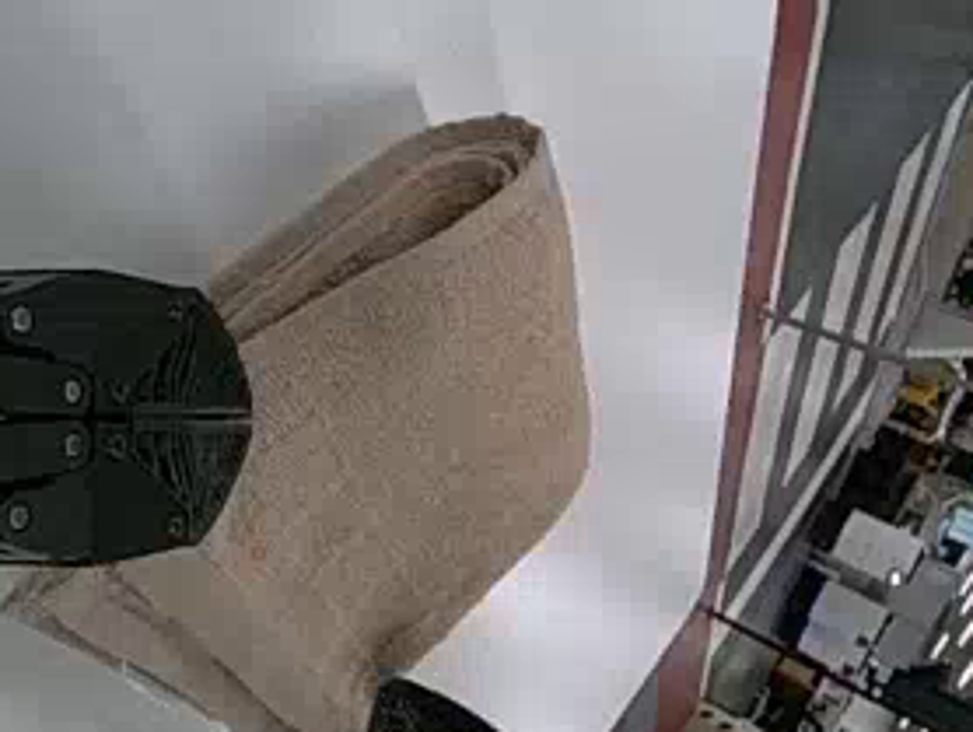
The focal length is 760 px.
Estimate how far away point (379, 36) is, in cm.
23.1
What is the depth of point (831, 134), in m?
3.247
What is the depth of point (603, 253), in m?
0.397
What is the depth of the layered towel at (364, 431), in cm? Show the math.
Actual size ≈ 21.1 cm
Opposite edges: (189, 703), (547, 150)
Size in the image = √((547 − 189)² + (703 − 150)²) = 659 px
Depth = focal length × actual size ÷ size in the image = 760 × 21.1 ÷ 659 = 24.3 cm
